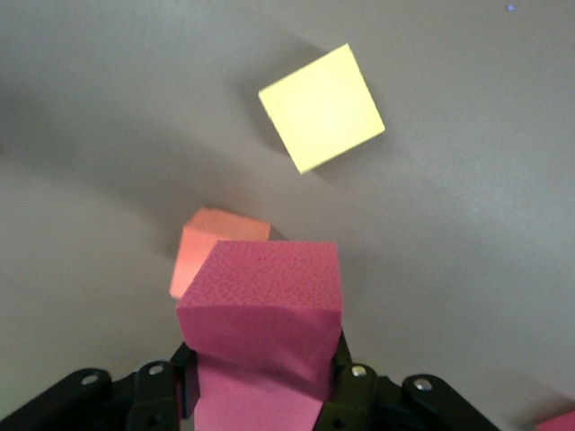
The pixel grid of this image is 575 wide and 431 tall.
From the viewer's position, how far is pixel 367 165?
0.29m

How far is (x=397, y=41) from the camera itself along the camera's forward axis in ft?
0.87

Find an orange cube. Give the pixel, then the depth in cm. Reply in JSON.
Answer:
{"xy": [198, 249], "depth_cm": 25.8}

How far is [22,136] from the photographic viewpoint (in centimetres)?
29.4

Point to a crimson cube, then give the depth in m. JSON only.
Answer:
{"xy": [262, 301], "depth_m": 0.120}

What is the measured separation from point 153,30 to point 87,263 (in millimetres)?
216

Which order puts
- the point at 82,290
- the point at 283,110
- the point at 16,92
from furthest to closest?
the point at 82,290
the point at 16,92
the point at 283,110

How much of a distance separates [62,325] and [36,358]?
0.06m

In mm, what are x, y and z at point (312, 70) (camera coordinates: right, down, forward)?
(14, -94, 218)

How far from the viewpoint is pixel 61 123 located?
0.29 meters

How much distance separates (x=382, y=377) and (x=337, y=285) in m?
0.04

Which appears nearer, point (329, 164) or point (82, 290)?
point (329, 164)

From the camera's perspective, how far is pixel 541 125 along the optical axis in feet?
0.92

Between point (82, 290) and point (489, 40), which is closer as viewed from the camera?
point (489, 40)

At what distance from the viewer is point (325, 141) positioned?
0.761 ft

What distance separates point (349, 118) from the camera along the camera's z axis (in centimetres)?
22.6

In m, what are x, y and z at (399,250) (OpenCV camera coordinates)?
(0.099, 0.028, 0.317)

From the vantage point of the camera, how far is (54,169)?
302 mm

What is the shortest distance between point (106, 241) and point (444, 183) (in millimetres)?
308
